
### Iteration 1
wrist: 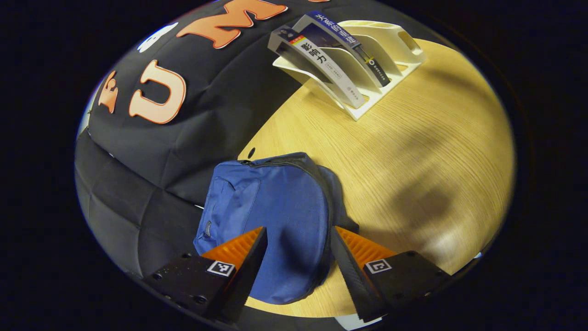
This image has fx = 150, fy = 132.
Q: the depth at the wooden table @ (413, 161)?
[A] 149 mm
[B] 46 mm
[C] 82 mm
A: A

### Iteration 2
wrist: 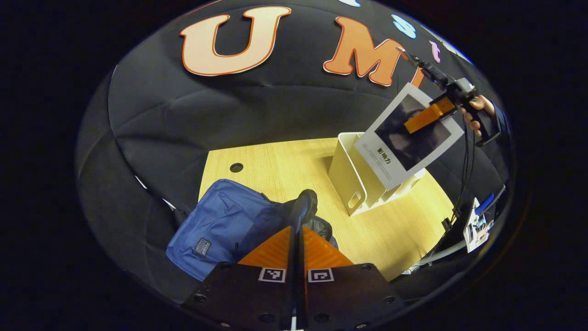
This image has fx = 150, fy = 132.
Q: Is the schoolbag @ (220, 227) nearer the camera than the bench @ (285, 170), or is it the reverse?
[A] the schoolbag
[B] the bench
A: A
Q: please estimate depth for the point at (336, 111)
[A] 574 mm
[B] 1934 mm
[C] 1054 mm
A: A
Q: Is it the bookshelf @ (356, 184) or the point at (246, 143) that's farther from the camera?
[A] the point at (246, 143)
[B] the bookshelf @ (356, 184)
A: A
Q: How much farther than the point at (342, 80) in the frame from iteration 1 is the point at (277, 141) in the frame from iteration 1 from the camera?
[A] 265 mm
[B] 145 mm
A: A

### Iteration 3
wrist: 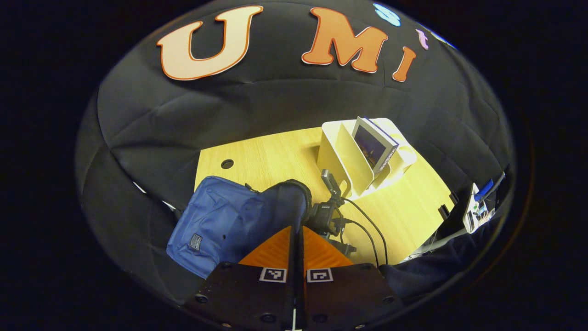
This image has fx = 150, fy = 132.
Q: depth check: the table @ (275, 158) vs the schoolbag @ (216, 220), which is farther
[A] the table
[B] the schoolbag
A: A
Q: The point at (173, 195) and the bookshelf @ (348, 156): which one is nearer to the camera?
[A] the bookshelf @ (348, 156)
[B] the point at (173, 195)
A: A
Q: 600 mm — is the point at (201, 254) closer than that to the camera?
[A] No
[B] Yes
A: B
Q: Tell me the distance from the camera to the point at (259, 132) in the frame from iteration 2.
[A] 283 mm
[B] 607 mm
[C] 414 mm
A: B
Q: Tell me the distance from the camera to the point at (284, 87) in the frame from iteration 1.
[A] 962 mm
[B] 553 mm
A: B
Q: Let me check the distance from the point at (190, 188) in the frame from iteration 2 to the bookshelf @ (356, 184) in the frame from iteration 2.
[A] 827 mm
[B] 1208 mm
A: A
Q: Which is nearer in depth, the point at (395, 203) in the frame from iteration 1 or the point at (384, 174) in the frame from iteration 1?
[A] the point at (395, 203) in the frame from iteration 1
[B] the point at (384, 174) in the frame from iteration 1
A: A
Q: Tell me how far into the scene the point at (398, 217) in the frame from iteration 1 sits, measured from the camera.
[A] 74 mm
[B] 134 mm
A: B
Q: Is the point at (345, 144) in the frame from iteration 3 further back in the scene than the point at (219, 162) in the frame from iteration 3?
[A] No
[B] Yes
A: A
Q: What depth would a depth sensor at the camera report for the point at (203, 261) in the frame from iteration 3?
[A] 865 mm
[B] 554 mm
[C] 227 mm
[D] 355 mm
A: C
